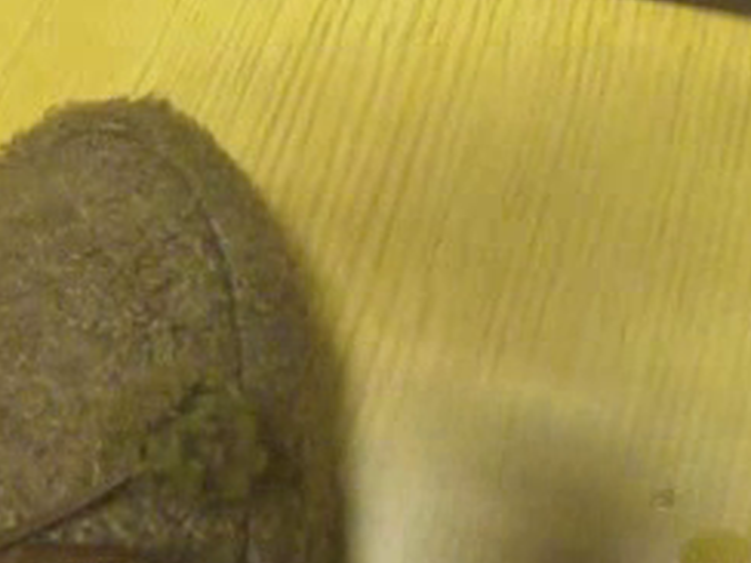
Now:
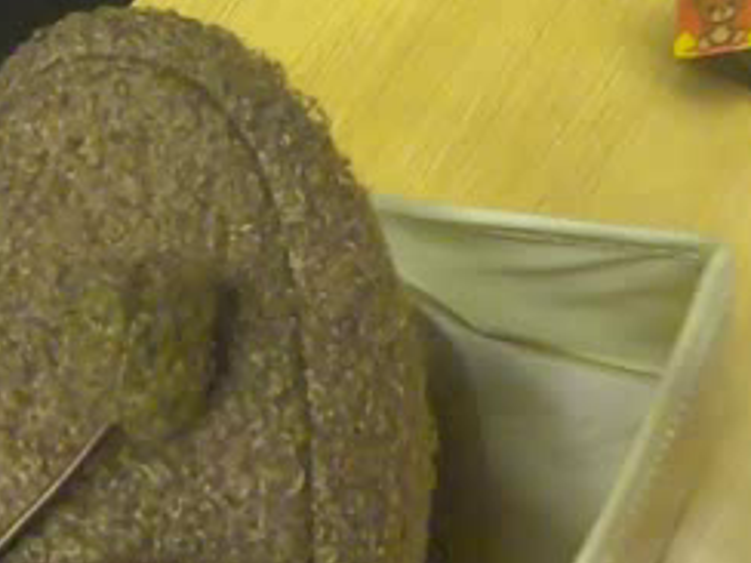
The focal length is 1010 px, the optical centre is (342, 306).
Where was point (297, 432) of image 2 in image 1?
moved
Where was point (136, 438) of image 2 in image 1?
moved
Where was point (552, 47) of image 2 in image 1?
out of view
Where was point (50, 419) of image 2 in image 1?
moved
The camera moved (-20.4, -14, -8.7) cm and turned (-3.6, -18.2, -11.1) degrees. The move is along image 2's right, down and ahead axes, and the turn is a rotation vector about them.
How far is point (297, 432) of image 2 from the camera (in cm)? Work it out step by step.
Same point in image 1: it moved, so can't triangulate
Depth by eye ~ 12.5 cm
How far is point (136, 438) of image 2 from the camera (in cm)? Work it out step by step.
Same point in image 1: it moved, so can't triangulate
Depth by eye ~ 12.5 cm
